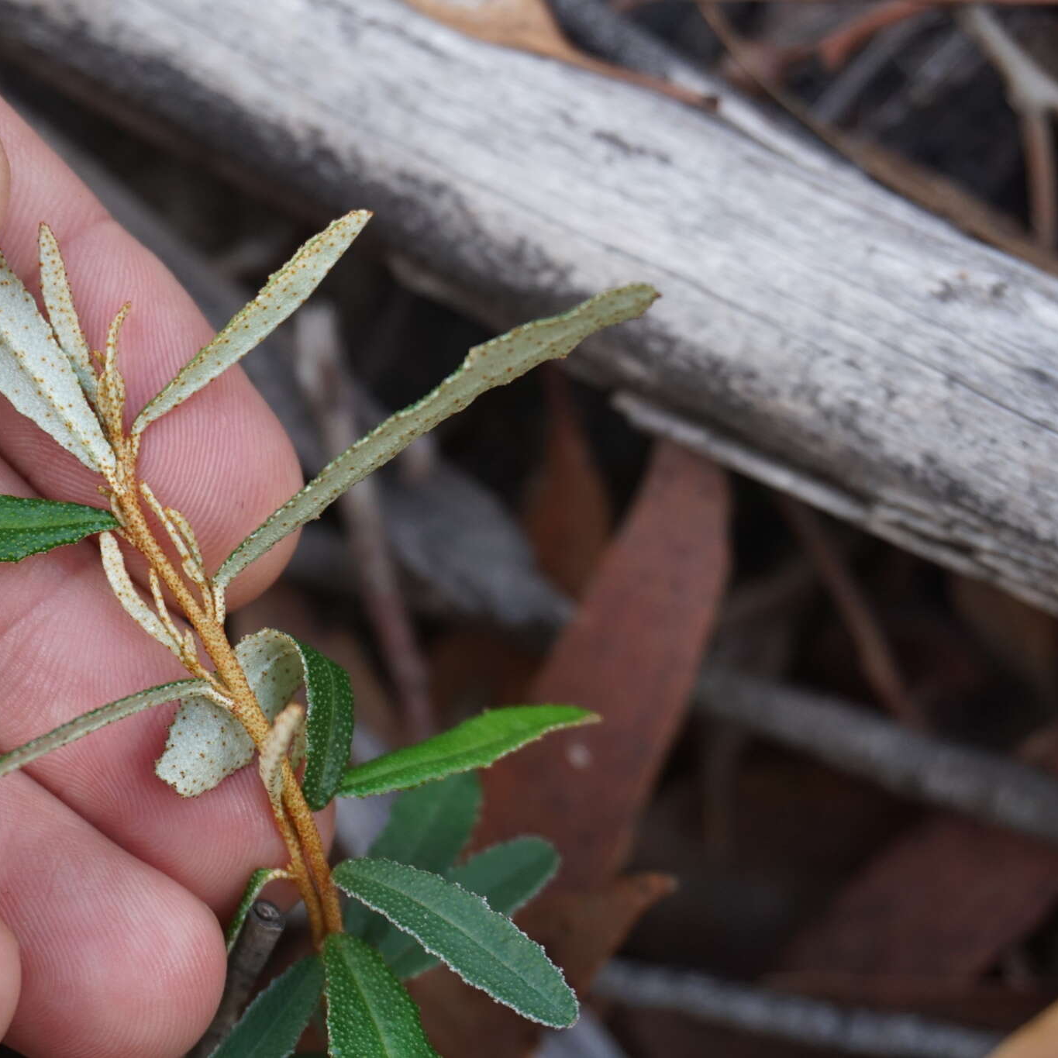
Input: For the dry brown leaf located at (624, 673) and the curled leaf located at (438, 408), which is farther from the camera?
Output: The dry brown leaf lies farther out.
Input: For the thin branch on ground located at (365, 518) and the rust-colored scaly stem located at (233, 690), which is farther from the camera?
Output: The thin branch on ground lies farther out.
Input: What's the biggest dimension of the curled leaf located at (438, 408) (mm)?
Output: Around 40 millimetres, longest side.
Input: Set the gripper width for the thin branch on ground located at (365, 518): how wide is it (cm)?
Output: Looks like 0.4 centimetres.
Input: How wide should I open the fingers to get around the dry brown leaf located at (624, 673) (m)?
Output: 0.016 metres wide.
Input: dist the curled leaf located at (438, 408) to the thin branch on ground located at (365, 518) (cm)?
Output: 8.6 centimetres or so.
